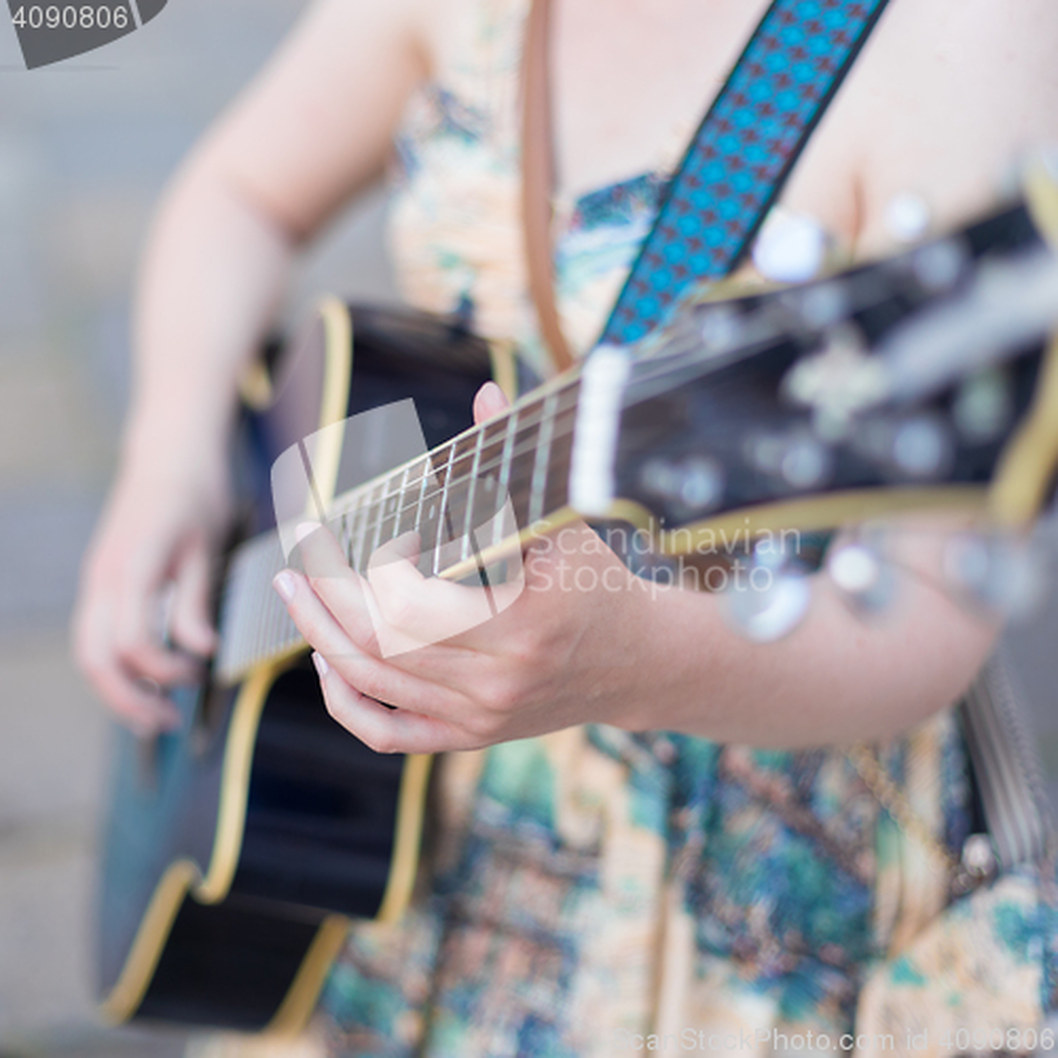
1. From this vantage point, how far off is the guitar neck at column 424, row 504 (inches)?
about 21.1 inches
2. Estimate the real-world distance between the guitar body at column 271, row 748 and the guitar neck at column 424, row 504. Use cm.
about 32.7 centimetres
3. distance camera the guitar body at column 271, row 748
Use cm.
about 81.3 centimetres
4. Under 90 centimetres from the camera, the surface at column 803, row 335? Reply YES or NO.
YES
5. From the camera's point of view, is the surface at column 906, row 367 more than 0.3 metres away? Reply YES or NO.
YES
